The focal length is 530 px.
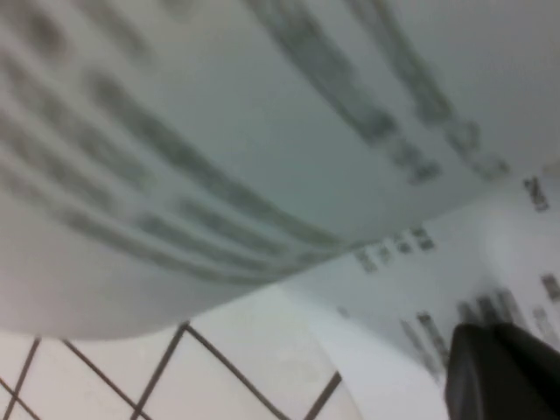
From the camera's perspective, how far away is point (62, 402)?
0.20 meters

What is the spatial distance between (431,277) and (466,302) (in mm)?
10

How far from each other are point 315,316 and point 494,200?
0.06m

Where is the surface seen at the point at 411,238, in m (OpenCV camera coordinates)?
(0.034, 0.004, 0.136)

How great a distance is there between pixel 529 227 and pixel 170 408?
129 millimetres

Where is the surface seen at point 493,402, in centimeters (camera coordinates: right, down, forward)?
(3.4, 2.9, 8.4)

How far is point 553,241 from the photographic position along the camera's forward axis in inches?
4.83

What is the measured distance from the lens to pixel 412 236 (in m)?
0.14

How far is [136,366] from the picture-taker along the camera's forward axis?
0.609ft

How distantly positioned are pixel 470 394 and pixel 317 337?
0.06 m

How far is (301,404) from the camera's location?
158 millimetres

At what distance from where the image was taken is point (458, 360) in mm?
112

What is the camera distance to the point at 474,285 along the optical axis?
131 millimetres

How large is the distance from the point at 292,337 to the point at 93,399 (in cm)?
8.8

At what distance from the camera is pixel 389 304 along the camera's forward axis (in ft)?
0.46

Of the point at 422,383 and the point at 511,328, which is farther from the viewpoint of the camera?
the point at 422,383

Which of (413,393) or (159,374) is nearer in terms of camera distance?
(413,393)

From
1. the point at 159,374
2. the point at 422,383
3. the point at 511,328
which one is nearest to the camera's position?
the point at 511,328

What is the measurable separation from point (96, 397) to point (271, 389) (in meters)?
0.07

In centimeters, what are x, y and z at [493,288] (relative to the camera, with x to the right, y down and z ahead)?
(5.2, 1.6, 12.9)

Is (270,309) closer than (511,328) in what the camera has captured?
No

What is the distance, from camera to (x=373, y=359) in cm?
14.6

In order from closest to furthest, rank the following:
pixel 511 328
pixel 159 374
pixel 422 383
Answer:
pixel 511 328, pixel 422 383, pixel 159 374
